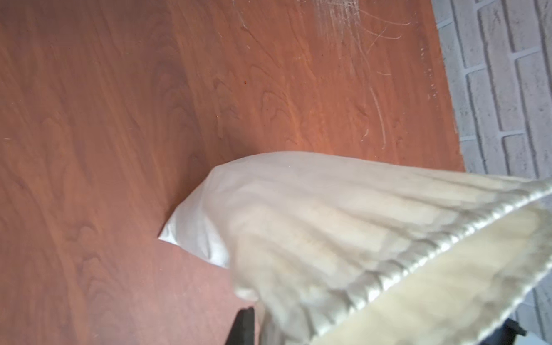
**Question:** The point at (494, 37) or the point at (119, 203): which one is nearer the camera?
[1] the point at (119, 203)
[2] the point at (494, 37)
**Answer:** [1] the point at (119, 203)

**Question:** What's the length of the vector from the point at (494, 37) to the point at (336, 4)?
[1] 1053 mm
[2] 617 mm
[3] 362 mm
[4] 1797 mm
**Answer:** [3] 362 mm

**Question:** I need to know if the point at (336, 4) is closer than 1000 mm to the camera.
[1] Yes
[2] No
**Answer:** [1] Yes

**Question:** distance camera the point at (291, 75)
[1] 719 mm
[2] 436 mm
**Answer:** [2] 436 mm

